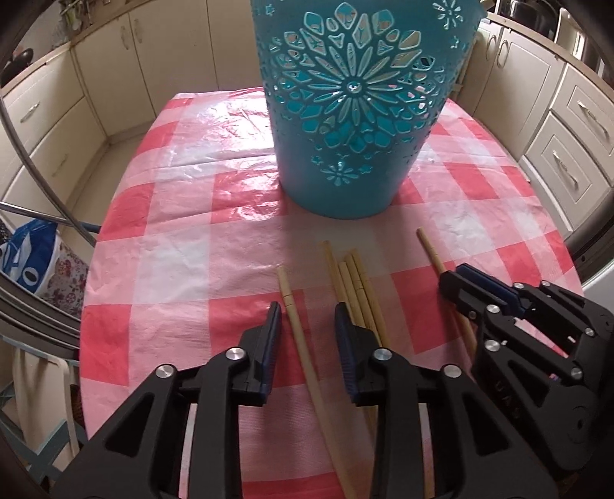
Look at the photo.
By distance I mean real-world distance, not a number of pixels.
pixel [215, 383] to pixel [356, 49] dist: 12.4cm
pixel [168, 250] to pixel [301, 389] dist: 12.3cm
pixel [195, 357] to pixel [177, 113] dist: 29.2cm
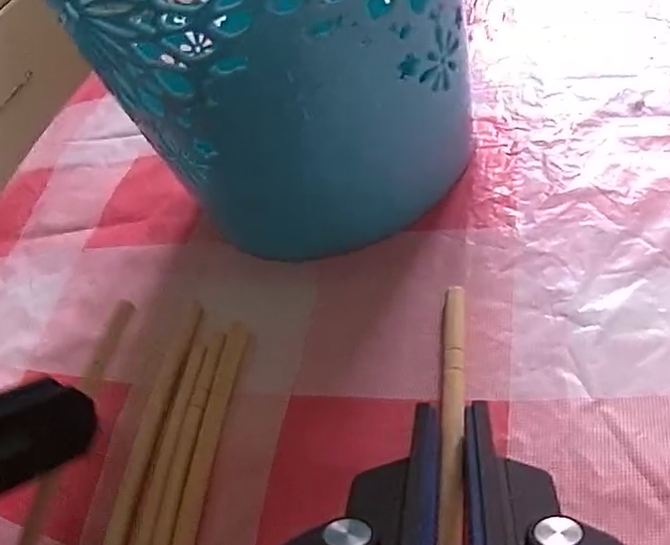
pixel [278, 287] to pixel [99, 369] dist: 6.8cm
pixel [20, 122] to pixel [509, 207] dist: 129.6cm
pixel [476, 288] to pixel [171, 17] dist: 10.2cm
